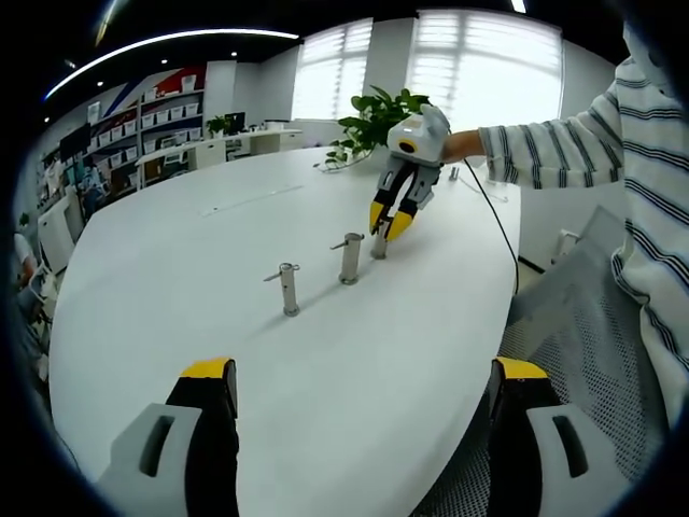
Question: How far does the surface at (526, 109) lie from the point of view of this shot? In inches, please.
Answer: About 55.1 inches.

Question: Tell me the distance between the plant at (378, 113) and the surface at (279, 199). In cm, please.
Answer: About 52.6 centimetres.

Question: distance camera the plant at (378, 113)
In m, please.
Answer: About 0.717 metres.

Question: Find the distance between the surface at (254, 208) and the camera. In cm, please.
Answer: About 45.8 centimetres.

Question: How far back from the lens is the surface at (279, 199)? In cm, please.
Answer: About 50.9 centimetres.

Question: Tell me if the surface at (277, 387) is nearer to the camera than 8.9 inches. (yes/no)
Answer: Yes.

